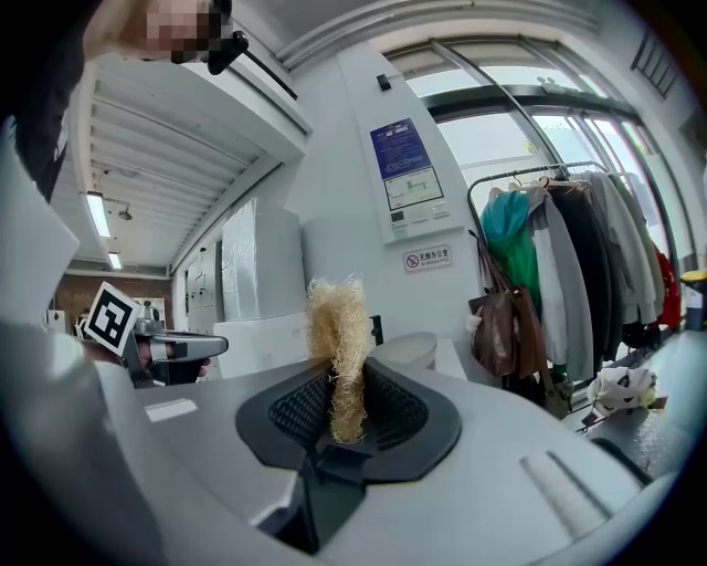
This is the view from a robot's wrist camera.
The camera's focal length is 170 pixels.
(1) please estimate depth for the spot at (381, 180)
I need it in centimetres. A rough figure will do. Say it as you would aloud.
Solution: Ninety-two centimetres
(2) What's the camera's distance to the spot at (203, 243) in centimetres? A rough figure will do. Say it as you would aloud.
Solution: Two hundred eleven centimetres
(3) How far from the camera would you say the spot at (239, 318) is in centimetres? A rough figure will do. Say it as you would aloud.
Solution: Eighty-two centimetres
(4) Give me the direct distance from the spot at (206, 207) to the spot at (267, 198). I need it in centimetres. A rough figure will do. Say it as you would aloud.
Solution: One hundred forty-seven centimetres
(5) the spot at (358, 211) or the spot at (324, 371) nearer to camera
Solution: The spot at (324, 371)
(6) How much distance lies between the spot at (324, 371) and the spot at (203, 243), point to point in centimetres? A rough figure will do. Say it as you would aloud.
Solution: Three hundred twenty-two centimetres
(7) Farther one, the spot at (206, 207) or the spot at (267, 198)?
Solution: The spot at (206, 207)
